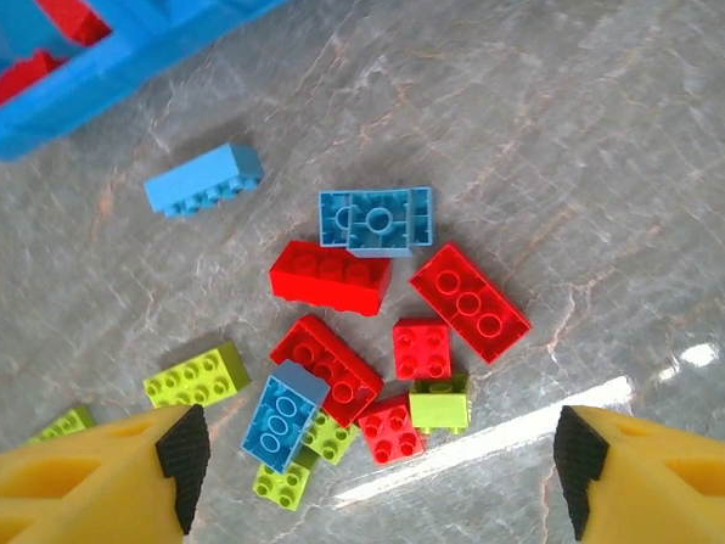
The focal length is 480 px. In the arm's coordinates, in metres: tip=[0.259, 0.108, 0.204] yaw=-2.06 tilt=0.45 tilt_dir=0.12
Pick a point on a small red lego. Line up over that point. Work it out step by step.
Small red lego: pixel (392, 428)
Where the gripper would land: (462, 285)
Error right in the image: about -0.039 m
Error up in the image: about -0.086 m
Image right, in the arm's axes = (cos(yaw), sin(yaw)) = (cos(-2.06), sin(-2.06)) = (-0.470, -0.883)
Image up, in the arm's axes = (-sin(yaw), cos(yaw)) = (0.883, -0.470)
Move = error right * image right + error up * image up = -0.039 * (-0.470, -0.883) + (-0.086) * (0.883, -0.470) = (-0.058, 0.075) m
Target = tip + move = (0.259, 0.108) + (-0.058, 0.075) = (0.201, 0.183) m
Length of the move = sqrt((-0.058)^2 + 0.075^2) = 0.095 m
Lined up before the move (within 0.02 m)? 0.095 >= 0.02, so no
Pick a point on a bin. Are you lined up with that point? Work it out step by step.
Bin: pixel (167, 33)
Where the gripper would land: (462, 285)
Error right in the image: about -0.154 m
Error up in the image: about 0.134 m
Image right, in the arm's axes = (cos(yaw), sin(yaw)) = (cos(-2.06), sin(-2.06)) = (-0.470, -0.883)
Image up, in the arm's axes = (-sin(yaw), cos(yaw)) = (0.883, -0.470)
Move = error right * image right + error up * image up = -0.154 * (-0.470, -0.883) + 0.134 * (0.883, -0.470) = (0.191, 0.073) m
Target = tip + move = (0.259, 0.108) + (0.191, 0.073) = (0.450, 0.181) m
Length of the move = sqrt(0.191^2 + 0.073^2) = 0.204 m
Lined up (within 0.02 m)? 0.204 >= 0.02, so no
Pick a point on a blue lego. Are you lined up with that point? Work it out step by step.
Blue lego: pixel (280, 413)
Where the gripper would land: (462, 285)
Error right in the image: about -0.104 m
Error up in the image: about -0.078 m
Image right, in the arm's axes = (cos(yaw), sin(yaw)) = (cos(-2.06), sin(-2.06)) = (-0.470, -0.883)
Image up, in the arm's axes = (-sin(yaw), cos(yaw)) = (0.883, -0.470)
Move = error right * image right + error up * image up = -0.104 * (-0.470, -0.883) + (-0.078) * (0.883, -0.470) = (-0.020, 0.128) m
Target = tip + move = (0.259, 0.108) + (-0.020, 0.128) = (0.239, 0.236) m
Length of the move = sqrt((-0.020)^2 + 0.128^2) = 0.130 m
Lined up (within 0.02 m)? 0.130 >= 0.02, so no
